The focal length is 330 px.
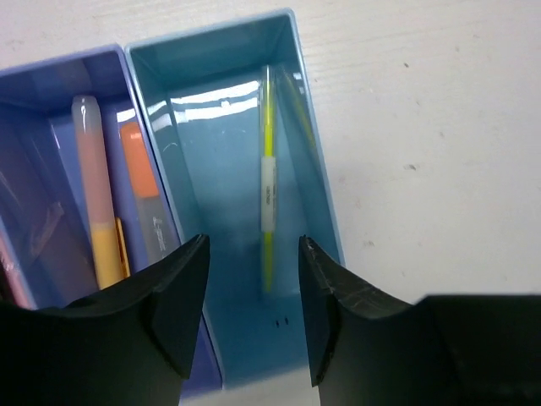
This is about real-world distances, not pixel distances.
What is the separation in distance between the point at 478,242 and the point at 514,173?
0.06 metres

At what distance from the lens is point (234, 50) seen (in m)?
0.17

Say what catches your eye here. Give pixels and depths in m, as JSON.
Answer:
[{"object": "small square teal plastic bin", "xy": [215, 211], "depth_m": 0.220}, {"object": "small square blue plastic bin", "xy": [51, 93], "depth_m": 0.168}, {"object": "thin yellow pen", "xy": [267, 194], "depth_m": 0.219}]

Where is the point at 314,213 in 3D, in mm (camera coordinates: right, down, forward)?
(30, 4, 197)

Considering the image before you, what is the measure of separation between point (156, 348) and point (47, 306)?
0.11 m

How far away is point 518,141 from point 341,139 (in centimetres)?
13.0

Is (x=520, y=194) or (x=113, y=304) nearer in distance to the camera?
(x=113, y=304)

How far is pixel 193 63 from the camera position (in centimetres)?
17.5

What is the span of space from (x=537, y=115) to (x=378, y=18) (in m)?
0.13

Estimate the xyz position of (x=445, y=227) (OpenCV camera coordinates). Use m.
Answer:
(0.133, 0.016, 0.241)

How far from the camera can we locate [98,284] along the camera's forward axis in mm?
209

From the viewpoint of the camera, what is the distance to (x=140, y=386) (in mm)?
75

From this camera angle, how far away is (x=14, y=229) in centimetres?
14.9

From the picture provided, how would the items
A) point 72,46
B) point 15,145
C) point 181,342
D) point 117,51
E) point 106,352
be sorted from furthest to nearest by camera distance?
1. point 72,46
2. point 15,145
3. point 117,51
4. point 181,342
5. point 106,352

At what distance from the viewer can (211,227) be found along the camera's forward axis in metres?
0.22

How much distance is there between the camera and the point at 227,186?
0.22m

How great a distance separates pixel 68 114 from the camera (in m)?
0.20
